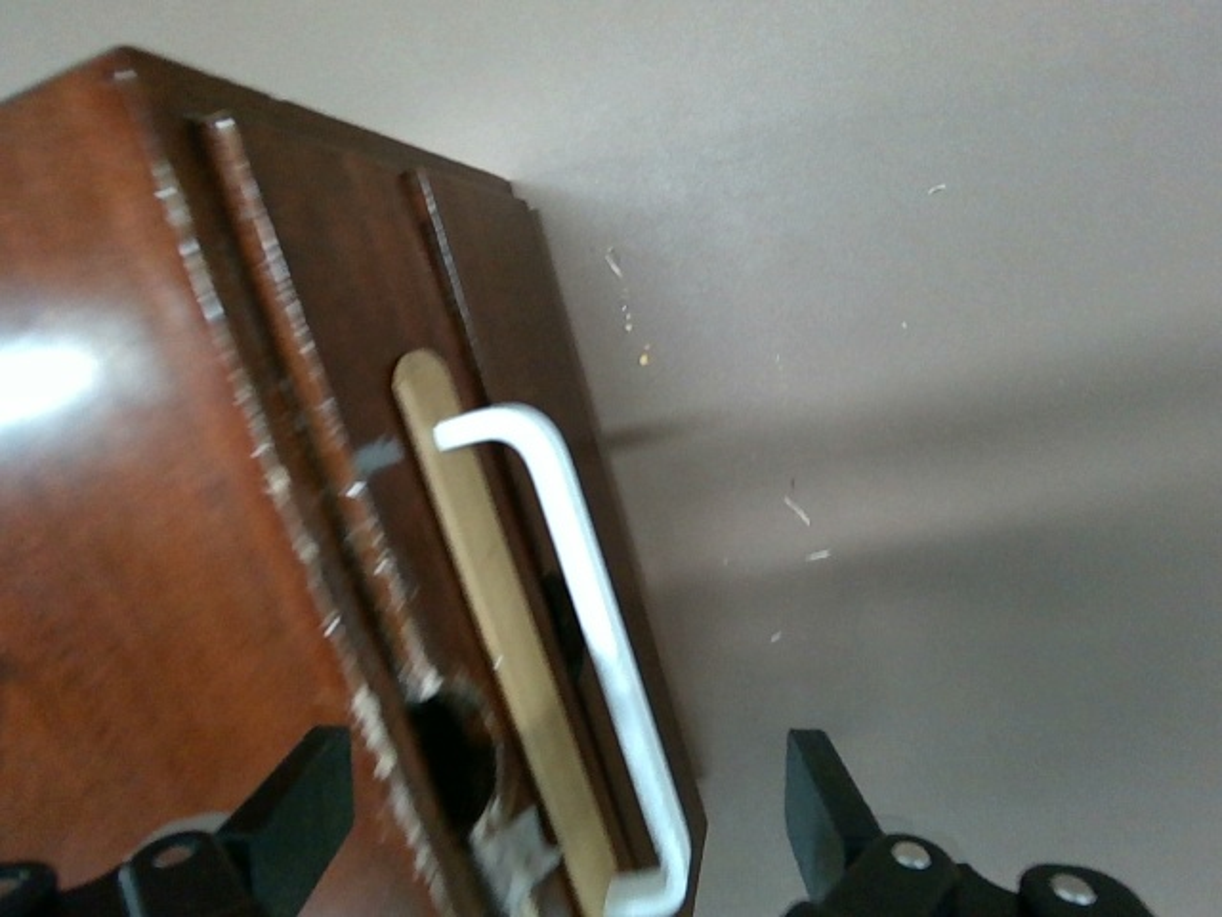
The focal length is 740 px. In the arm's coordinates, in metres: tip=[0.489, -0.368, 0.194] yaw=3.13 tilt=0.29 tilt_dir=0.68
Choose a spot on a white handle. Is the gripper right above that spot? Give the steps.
White handle: pixel (634, 887)
Going straight down, the gripper lands at: (614, 649)
Error right in the picture ≈ 0.006 m
Error up in the picture ≈ -0.076 m
Picture right, in the arm's axes = (cos(yaw), sin(yaw)) = (cos(3.13), sin(3.13)) = (-1.000, 0.012)
Picture up, in the arm's axes = (-sin(yaw), cos(yaw)) = (-0.012, -1.000)
Move = error right · picture right + error up · picture up = 0.006 · (-1.000, 0.012) + (-0.076) · (-0.012, -1.000) = (-0.005, 0.076) m
Goal = tip + move = (0.489, -0.368) + (-0.005, 0.076) = (0.484, -0.292) m
Distance to move = √((-0.005)² + 0.076²) = 0.076 m
Lined up (within 0.02 m)? 0.076 ≥ 0.02, so no
